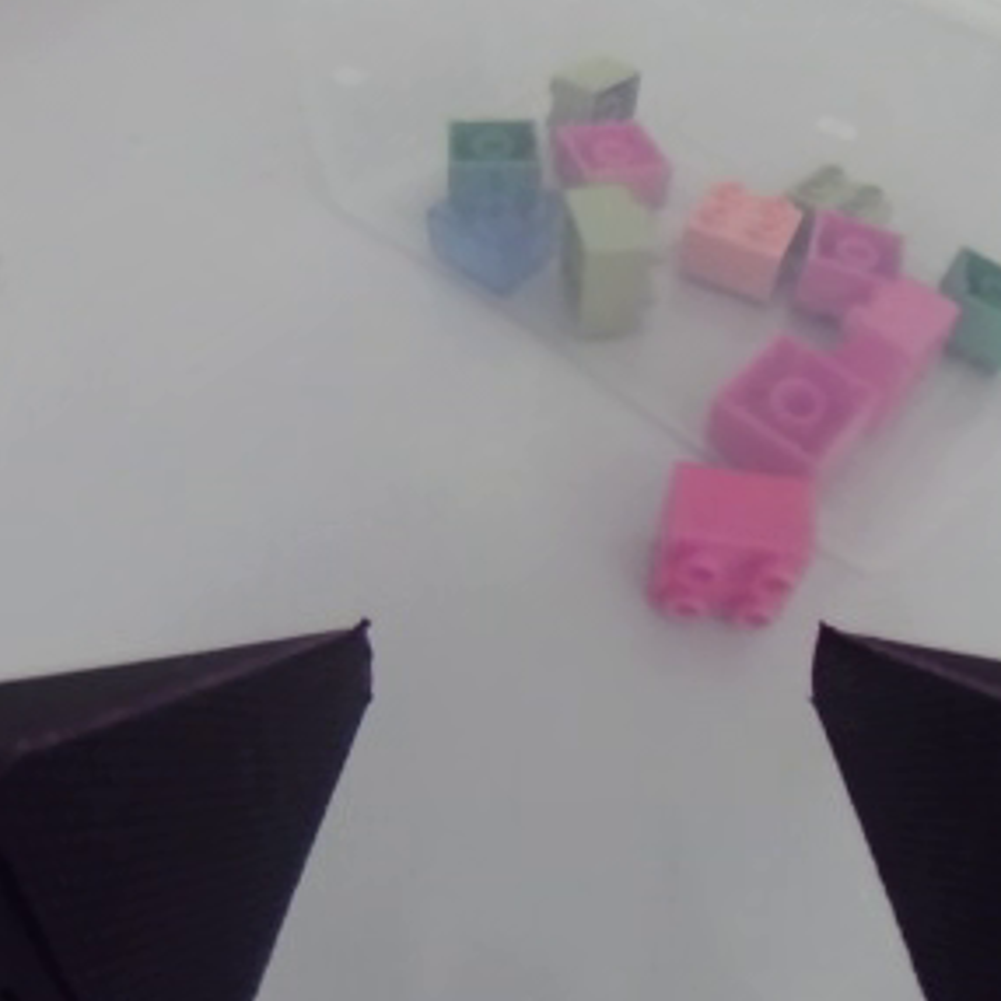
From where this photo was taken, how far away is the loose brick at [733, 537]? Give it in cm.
16.1cm
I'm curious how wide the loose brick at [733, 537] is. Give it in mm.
33mm
